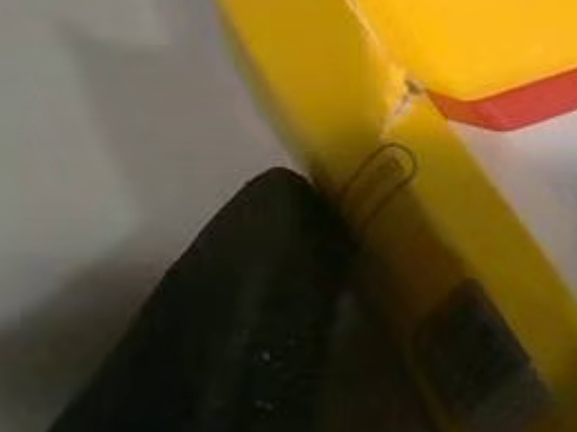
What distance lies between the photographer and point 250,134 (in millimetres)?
110

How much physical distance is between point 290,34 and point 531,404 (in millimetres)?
49

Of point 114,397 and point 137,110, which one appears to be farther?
point 137,110

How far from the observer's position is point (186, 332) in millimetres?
77

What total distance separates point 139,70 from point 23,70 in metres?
0.01

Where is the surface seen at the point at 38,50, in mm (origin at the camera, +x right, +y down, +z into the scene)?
(-28, -19, 110)

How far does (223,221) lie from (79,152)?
2.3 cm

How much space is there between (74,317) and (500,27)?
5.7 cm

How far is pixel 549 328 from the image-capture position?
0.276 feet

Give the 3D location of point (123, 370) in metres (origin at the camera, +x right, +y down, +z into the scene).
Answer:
(-0.012, 0.012, 0.075)

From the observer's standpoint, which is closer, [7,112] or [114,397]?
[114,397]

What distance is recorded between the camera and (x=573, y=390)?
0.08m

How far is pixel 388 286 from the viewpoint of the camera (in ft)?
0.33

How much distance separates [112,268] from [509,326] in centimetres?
4.3

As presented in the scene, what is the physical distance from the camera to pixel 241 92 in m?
0.11

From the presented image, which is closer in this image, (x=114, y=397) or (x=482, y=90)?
(x=114, y=397)

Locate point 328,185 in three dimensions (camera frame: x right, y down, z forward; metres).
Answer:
(0.005, -0.003, 0.102)

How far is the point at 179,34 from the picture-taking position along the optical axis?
11.4 centimetres

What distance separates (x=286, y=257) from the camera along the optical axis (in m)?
0.09

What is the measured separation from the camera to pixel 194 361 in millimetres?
73
